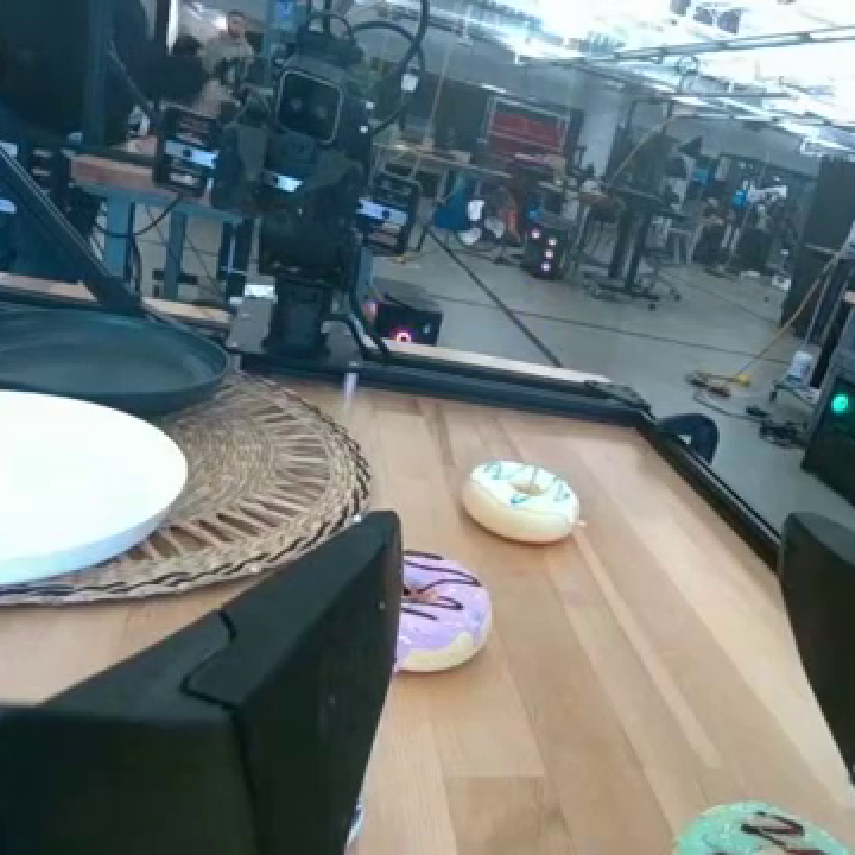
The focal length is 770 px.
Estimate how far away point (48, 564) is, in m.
0.352
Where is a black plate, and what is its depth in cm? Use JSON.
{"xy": [117, 359], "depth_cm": 62.9}
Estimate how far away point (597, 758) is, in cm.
35.4
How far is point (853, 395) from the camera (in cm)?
372.7
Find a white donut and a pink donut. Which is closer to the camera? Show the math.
White donut: at (518, 497), depth: about 53.7 cm
Pink donut: at (445, 602), depth: about 39.0 cm
Compare the depths: 39.0 < 53.7
Answer: pink donut
